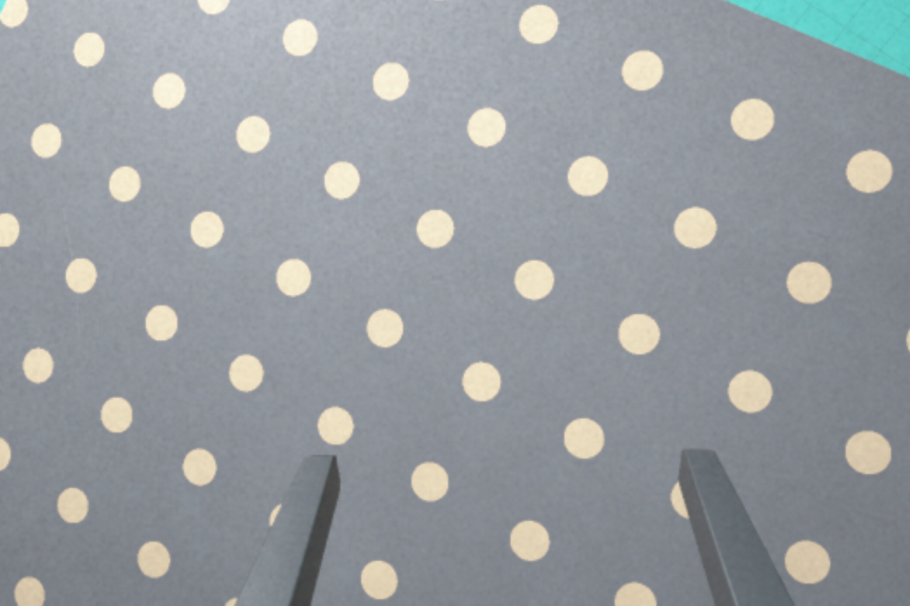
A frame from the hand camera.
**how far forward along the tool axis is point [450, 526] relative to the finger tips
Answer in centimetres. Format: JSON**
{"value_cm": 2.2}

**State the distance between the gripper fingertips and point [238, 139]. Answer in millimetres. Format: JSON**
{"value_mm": 126}

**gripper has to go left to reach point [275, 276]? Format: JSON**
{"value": true}

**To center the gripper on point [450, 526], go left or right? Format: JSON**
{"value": "left"}

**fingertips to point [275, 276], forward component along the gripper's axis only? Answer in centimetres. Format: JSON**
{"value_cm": 6.6}

